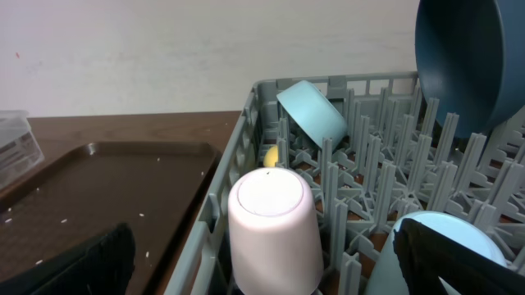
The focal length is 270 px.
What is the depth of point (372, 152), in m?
0.304
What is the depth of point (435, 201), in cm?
26.6
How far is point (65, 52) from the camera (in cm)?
62.0
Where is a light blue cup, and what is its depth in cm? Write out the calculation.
Location: (314, 114)
Edges: (290, 87), (339, 142)
Size in the image = √((339 − 290)² + (142 − 87)²) = 74 px
Physical size ≈ 10.2 cm
Depth = focal length × physical size ÷ size in the image = 270 × 10.2 ÷ 74 = 37.2 cm
